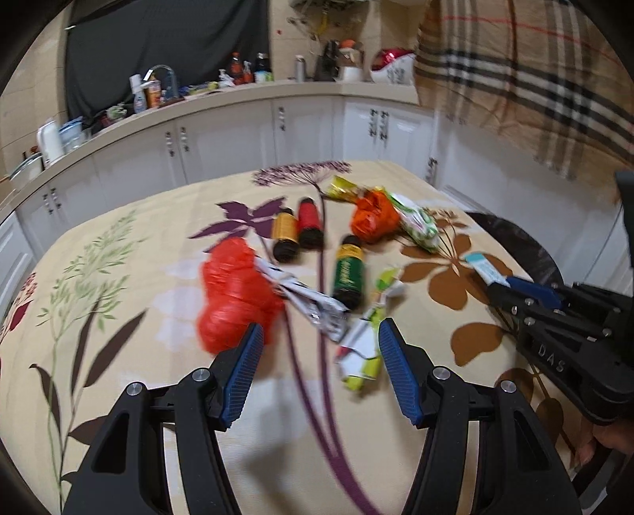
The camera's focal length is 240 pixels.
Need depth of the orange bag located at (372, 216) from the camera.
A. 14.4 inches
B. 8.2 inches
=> B
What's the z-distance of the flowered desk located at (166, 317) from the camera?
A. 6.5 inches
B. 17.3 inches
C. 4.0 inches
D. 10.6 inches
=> A
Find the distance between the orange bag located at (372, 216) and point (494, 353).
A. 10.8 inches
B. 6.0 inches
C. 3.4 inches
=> B
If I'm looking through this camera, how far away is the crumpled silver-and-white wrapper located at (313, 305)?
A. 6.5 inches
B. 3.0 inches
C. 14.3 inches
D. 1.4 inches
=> A
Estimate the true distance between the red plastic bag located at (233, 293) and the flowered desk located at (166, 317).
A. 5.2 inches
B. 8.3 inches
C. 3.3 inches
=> C
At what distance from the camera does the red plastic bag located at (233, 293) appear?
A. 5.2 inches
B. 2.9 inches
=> A
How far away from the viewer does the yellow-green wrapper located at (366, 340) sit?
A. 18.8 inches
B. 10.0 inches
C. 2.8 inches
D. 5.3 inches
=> D
